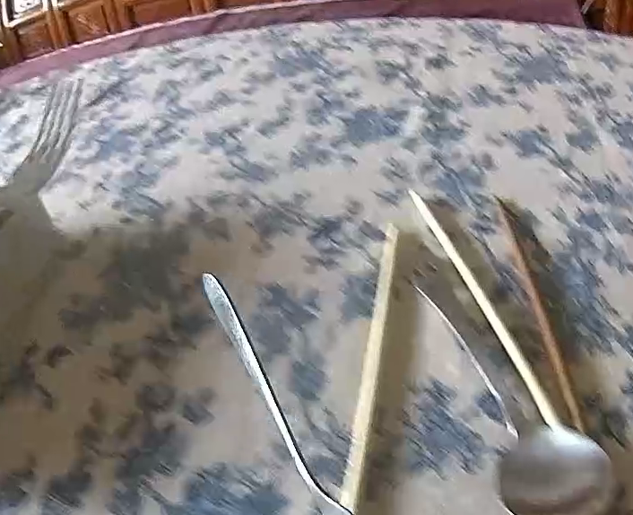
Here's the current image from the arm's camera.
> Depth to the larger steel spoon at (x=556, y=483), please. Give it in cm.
16.7 centimeters
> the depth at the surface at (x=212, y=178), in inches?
15.3 inches
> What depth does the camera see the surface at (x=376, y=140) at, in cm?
38.8 centimeters
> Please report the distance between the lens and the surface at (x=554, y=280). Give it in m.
0.259 meters
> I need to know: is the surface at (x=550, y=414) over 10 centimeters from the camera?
yes
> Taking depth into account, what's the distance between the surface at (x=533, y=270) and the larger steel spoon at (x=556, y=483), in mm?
125 millimeters
